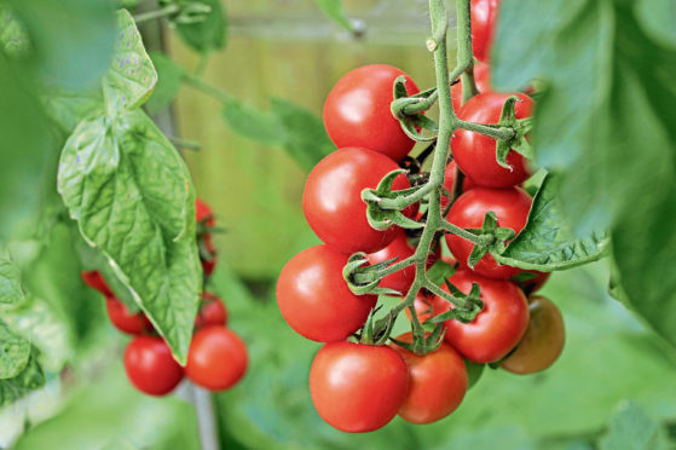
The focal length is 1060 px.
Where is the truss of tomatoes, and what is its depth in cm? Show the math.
Location: (346, 232)
Endpoints: (404, 417), (473, 4)
Size in pixels = sqrt((473 - 404)^2 + (417 - 4)^2) = 419 px
True size: about 14.1 cm
Distance from the camera = focal length * true size / size in pixels = 1060 * 14.1 / 419 = 35.7 cm
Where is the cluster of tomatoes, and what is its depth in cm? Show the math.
Location: (206, 342)
Endpoints: (184, 376), (196, 202)
Size in pixels = sqrt((196 - 184)^2 + (376 - 202)^2) = 174 px
True size: about 8.4 cm
Distance from the camera = focal length * true size / size in pixels = 1060 * 8.4 / 174 = 51.2 cm
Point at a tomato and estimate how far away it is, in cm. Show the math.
Location: (346, 200)
Endpoints: (342, 252), (353, 148)
Size in pixels = sqrt((353 - 342)^2 + (252 - 148)^2) = 105 px
True size: about 3.4 cm
Distance from the camera = focal length * true size / size in pixels = 1060 * 3.4 / 105 = 34.3 cm
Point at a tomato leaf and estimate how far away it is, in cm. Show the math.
Location: (138, 214)
Endpoints: (97, 117), (184, 362)
Size in pixels = sqrt((184 - 97)^2 + (362 - 117)^2) = 260 px
True size: about 9.3 cm
Distance from the camera = focal length * true size / size in pixels = 1060 * 9.3 / 260 = 37.9 cm
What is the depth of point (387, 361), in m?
0.35
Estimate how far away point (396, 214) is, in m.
0.33
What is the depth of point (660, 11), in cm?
24.0
